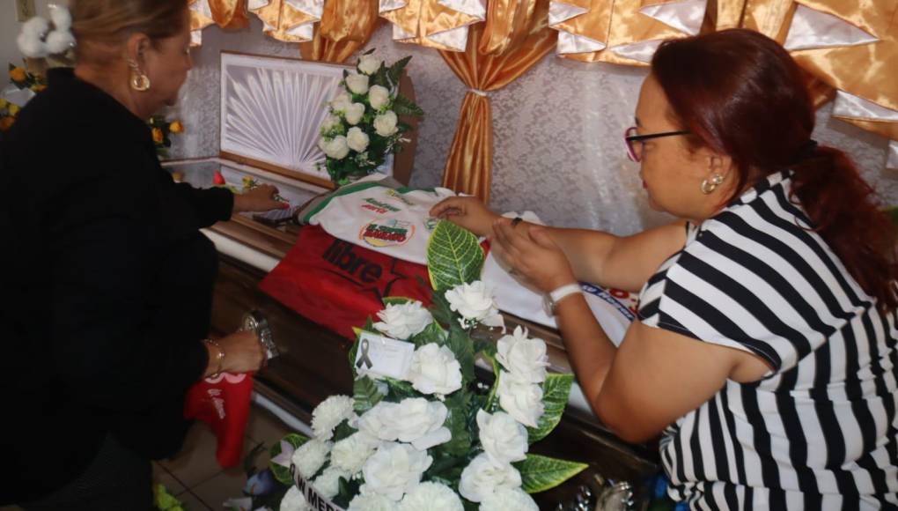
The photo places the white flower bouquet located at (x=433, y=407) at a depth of 1.033 meters.
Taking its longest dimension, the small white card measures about 0.085 meters.
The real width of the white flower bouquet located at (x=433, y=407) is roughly 0.460 meters.
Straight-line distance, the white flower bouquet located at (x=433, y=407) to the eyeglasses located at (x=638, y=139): 0.555 meters.
